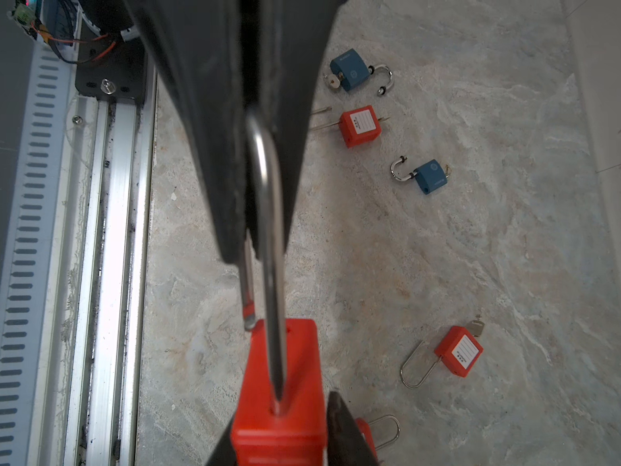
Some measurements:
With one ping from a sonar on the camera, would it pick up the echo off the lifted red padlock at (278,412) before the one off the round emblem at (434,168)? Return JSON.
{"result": "yes"}
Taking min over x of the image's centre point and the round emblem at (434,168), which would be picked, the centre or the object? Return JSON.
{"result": "the centre"}
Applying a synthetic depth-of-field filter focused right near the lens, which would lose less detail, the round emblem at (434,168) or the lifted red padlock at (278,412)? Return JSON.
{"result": "the lifted red padlock"}
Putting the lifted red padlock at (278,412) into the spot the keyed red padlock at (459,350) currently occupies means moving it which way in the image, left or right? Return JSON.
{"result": "right"}
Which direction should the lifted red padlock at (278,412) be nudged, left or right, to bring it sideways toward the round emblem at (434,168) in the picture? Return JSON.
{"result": "right"}
